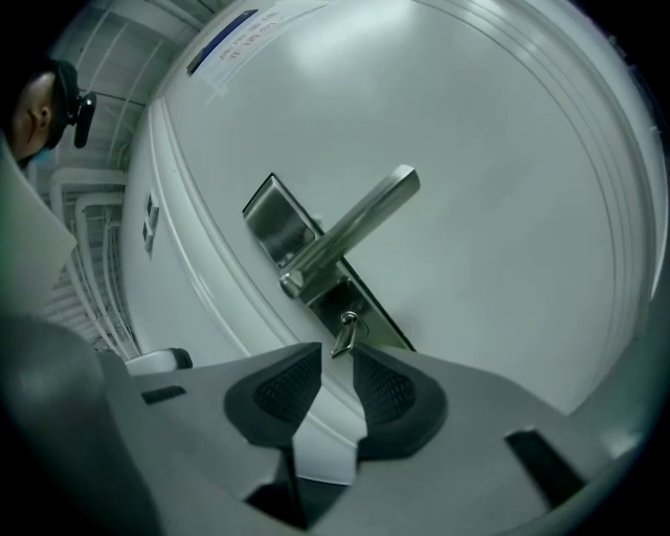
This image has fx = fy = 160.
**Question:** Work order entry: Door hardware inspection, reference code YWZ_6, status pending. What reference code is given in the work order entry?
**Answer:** The reference code given is YWZ_6.

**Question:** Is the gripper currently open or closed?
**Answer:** The gripper is open, with a gap between its two jaws.

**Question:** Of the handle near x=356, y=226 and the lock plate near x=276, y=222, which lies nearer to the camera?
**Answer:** the handle

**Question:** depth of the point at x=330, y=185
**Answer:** ~159 mm

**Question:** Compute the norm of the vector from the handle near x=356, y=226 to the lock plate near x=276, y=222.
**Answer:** ~113 mm

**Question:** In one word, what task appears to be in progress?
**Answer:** Unlocking

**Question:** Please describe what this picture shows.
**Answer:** A wide-angle view shows a gripper with two black fingertips facing a metal lever and lock plate on a pale surface, with part of a person's head at the upper left.

